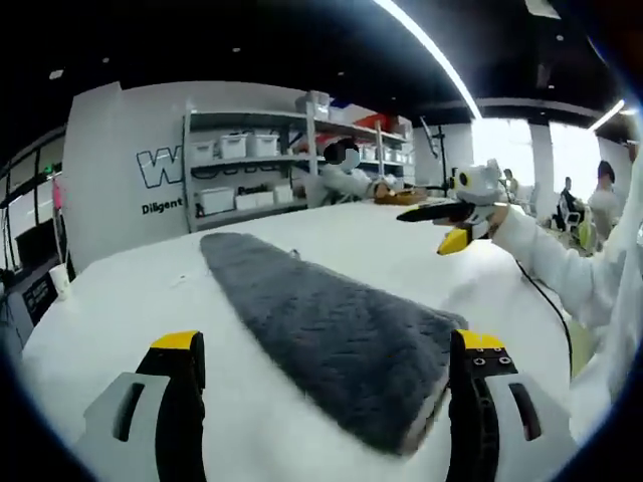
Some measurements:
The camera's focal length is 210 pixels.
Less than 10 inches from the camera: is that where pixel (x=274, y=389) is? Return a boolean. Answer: True
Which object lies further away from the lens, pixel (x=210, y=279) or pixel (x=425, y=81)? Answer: Pixel (x=425, y=81).
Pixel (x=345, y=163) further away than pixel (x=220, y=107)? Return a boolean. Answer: False
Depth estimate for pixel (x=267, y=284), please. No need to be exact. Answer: About 12 inches.
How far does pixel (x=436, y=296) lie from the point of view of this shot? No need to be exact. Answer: About 10 inches.
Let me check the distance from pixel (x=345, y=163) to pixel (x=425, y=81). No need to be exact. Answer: About 115 inches.
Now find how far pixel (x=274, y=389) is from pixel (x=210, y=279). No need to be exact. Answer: About 11 inches.
